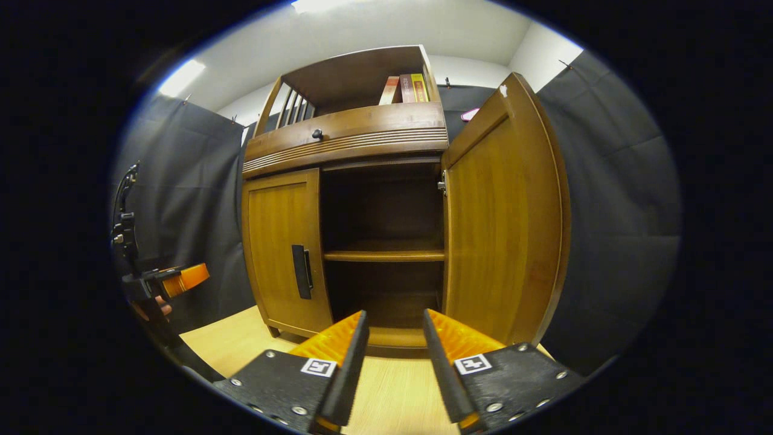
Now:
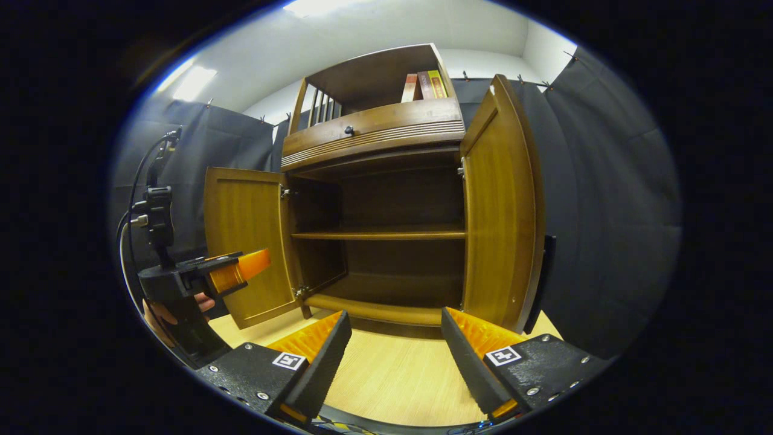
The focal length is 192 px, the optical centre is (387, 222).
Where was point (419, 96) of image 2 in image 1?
[399, 100]
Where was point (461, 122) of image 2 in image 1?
[444, 129]
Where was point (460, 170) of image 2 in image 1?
[441, 185]
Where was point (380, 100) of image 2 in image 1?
[356, 103]
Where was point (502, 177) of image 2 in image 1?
[507, 200]
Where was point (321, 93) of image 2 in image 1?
[295, 93]
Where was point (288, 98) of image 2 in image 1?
[263, 98]
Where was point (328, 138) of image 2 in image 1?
[294, 142]
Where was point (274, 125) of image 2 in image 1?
[245, 127]
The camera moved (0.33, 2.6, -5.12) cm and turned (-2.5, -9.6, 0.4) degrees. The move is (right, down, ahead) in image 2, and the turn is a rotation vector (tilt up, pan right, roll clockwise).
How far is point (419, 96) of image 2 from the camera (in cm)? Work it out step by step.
In image 1: (399, 100)
Lens distortion: too large to triangulate
Depth by eye: about 52.7 cm
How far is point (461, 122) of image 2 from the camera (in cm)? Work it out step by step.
In image 1: (444, 129)
Lens distortion: too large to triangulate
Depth by eye: about 35.7 cm
